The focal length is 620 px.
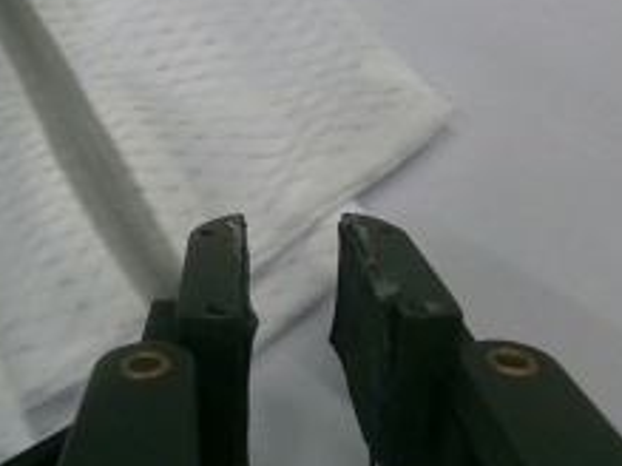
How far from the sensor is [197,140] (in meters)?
0.147

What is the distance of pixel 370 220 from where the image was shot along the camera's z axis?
0.101m

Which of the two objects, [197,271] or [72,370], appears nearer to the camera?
[197,271]

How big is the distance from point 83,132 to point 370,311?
10.0 centimetres

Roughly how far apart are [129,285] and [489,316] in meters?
0.071

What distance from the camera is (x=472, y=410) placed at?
0.070 meters

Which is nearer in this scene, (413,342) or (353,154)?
(413,342)

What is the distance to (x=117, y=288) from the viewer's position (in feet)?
0.391

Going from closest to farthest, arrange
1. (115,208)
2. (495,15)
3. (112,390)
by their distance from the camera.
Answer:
1. (112,390)
2. (115,208)
3. (495,15)

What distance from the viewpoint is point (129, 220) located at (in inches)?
5.11

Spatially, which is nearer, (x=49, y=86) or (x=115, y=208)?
(x=115, y=208)

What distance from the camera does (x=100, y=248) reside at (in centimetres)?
12.7

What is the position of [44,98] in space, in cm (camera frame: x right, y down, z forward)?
(-7.2, -3.6, 16.1)

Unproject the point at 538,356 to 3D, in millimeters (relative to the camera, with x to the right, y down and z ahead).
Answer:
(27, 15, 76)

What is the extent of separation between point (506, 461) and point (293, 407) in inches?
2.47

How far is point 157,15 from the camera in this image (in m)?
0.172

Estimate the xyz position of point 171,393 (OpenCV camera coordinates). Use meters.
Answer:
(-0.015, 0.017, 0.064)

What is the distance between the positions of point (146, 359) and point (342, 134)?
89mm

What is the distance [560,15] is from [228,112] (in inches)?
3.31

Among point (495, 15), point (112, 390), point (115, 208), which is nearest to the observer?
point (112, 390)

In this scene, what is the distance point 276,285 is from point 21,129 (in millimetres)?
84

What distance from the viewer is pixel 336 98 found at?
0.152 meters

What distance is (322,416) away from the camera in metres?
0.118
